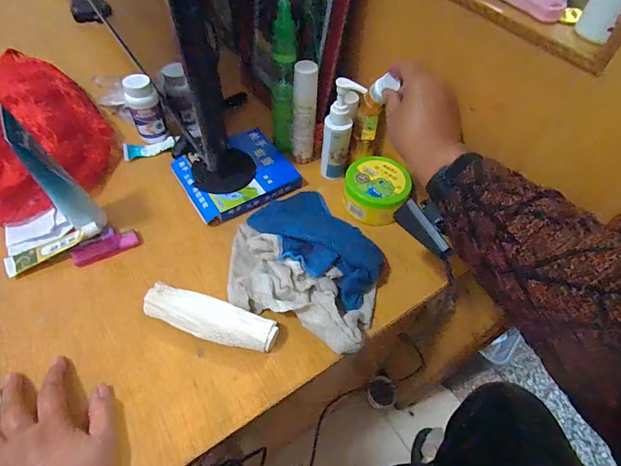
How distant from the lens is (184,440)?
1.210 feet

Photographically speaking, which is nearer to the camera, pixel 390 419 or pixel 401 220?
pixel 401 220

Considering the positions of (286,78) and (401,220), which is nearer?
(401,220)

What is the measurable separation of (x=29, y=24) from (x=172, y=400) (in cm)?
89.4

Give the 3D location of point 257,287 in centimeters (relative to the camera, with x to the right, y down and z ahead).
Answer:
(-6.3, 6.5, 44.2)

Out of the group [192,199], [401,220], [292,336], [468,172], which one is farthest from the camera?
[192,199]

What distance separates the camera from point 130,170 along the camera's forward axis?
582 millimetres

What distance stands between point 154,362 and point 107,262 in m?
0.155

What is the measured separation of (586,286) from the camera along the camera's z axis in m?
0.244

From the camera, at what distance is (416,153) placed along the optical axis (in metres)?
0.417

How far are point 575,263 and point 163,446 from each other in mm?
396

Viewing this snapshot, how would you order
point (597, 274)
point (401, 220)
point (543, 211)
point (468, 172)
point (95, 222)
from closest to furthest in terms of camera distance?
point (597, 274)
point (543, 211)
point (468, 172)
point (401, 220)
point (95, 222)

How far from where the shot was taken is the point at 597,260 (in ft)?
0.798

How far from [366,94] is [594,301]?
0.358 m

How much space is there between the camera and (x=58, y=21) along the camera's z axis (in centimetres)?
83.4

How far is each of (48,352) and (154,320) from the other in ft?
0.367

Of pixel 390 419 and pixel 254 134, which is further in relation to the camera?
pixel 390 419

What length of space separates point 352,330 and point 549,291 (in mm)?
207

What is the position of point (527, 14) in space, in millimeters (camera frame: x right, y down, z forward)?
(201, -203, 338)

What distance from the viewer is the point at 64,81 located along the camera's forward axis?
24.23 inches

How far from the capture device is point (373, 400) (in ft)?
3.145

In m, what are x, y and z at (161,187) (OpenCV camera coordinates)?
(-0.229, -0.070, 0.562)

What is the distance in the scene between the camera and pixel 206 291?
1.516 feet
